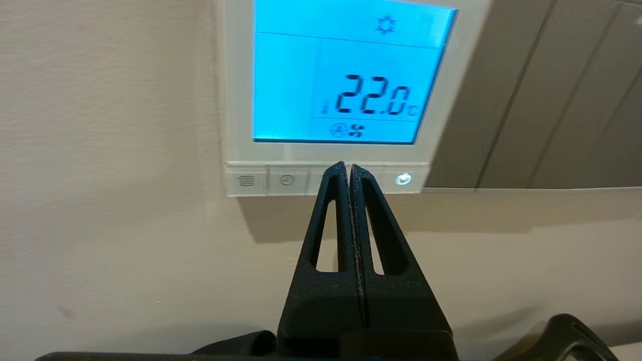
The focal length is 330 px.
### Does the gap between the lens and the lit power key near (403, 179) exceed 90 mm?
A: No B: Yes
B: Yes

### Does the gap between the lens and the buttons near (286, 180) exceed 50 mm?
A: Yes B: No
A: Yes

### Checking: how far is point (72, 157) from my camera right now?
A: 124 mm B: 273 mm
A: 124 mm

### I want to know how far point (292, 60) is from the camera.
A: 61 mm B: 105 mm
B: 105 mm

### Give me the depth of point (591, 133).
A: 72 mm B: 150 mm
B: 150 mm

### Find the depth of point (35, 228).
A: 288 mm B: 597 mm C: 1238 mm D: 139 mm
D: 139 mm

